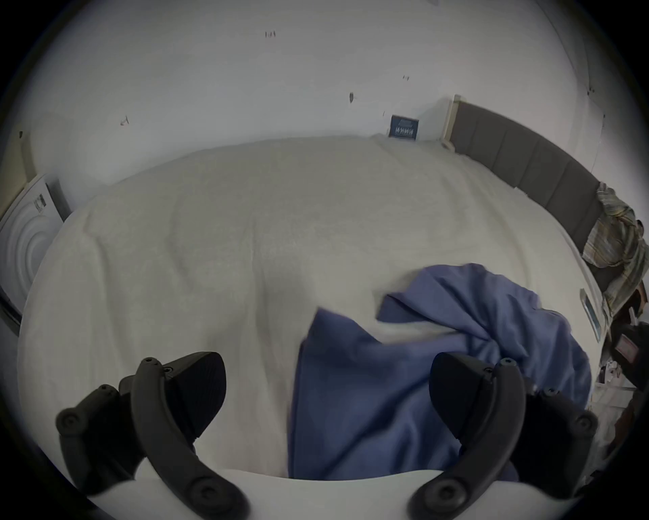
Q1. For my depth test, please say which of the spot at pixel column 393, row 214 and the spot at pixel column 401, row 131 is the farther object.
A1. In this photo, of the spot at pixel column 393, row 214 and the spot at pixel column 401, row 131, the more distant one is the spot at pixel column 401, row 131.

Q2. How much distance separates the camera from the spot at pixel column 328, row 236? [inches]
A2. The distance from the camera to the spot at pixel column 328, row 236 is 9.4 inches.

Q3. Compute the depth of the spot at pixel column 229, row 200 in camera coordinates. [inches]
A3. The spot at pixel column 229, row 200 appears at a camera distance of 11.5 inches.

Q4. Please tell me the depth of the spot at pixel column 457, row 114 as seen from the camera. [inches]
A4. The range from the camera to the spot at pixel column 457, row 114 is 25.7 inches.

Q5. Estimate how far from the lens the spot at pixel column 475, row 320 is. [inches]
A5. Seen from the camera, the spot at pixel column 475, row 320 lies at a depth of 6.4 inches.

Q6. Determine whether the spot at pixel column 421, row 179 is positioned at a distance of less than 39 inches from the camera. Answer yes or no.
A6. yes

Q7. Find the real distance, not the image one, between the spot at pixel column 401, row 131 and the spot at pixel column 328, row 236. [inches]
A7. The straight-line distance between the spot at pixel column 401, row 131 and the spot at pixel column 328, row 236 is 35.9 inches.

